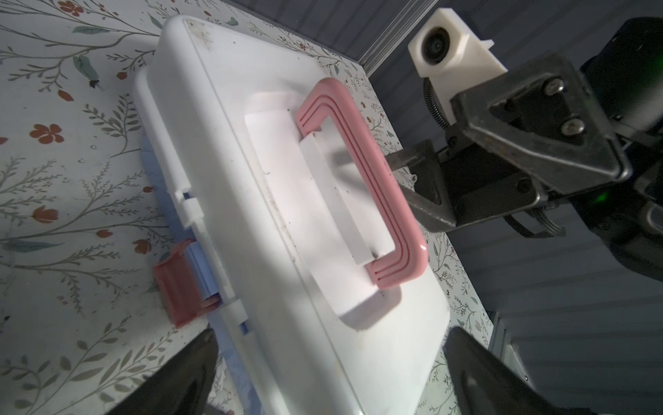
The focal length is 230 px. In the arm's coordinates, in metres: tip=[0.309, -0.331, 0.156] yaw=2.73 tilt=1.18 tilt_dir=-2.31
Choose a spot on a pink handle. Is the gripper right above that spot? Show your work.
Pink handle: at (401, 265)
Where the gripper would land: (313, 345)
Gap right in the image: about 0.042 m
Gap up in the image: about 0.037 m
Image right, in the arm's axes = (cos(yaw), sin(yaw)) = (cos(2.73), sin(2.73)) = (-0.916, 0.400)
Image up, in the arm's axes = (-sin(yaw), cos(yaw)) = (-0.400, -0.916)
Move = gap right * image right + gap up * image up = 0.042 * (-0.916, 0.400) + 0.037 * (-0.400, -0.916) = (-0.053, -0.017) m
Goal = tip + move = (0.309, -0.331) + (-0.053, -0.017) = (0.256, -0.348) m
Distance to move = sqrt((-0.053)^2 + (-0.017)^2) = 0.056 m
Lined up (within 0.02 m)? 0.056 >= 0.02, so no
